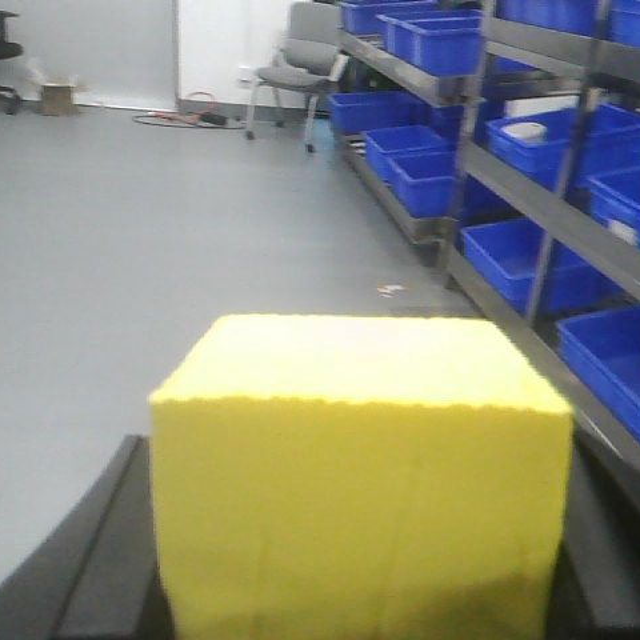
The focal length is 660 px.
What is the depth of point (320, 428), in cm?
7.6
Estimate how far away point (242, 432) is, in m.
0.08
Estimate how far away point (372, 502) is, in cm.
7.9
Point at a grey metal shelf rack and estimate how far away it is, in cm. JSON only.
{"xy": [567, 172], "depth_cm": 169.8}
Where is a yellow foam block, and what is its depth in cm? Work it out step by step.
Pixel: (364, 480)
Endpoints: (151, 476), (567, 476)
Apparent span = 567 - 151 = 416 px
Physical span ~ 5.0 cm
Distance from the camera = focal length * physical span / apparent span = 660 * 5.0 / 416 = 7.9 cm
